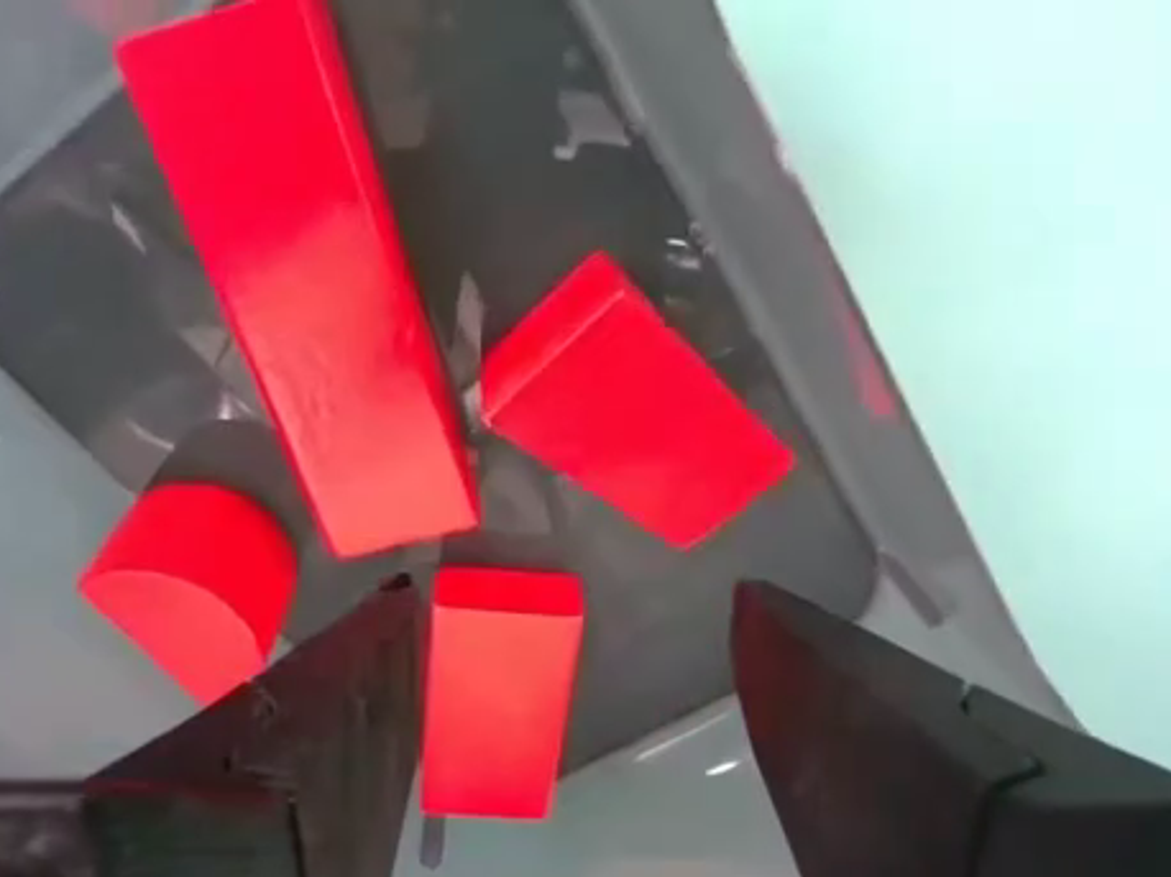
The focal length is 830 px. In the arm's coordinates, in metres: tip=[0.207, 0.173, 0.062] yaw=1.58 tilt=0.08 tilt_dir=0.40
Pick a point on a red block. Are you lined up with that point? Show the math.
Red block: at (236, 75)
Going straight down, the gripper lands at: (549, 430)
Gap right in the image ≈ -0.048 m
Gap up in the image ≈ 0.065 m
Image right, in the arm's axes = (cos(yaw), sin(yaw)) = (cos(1.58), sin(1.58)) = (-0.009, 1.000)
Image up, in the arm's axes = (-sin(yaw), cos(yaw)) = (-1.000, -0.009)
Move = gap right × image right + gap up × image up = -0.048 × (-0.009, 1.000) + 0.065 × (-1.000, -0.009) = (-0.065, -0.049) m
Goal = tip + move = (0.207, 0.173) + (-0.065, -0.049) = (0.142, 0.124) m
Distance to move = √((-0.065)² + (-0.049)²) = 0.081 m
Lined up (within 0.02 m)? 0.081 ≥ 0.02, so no
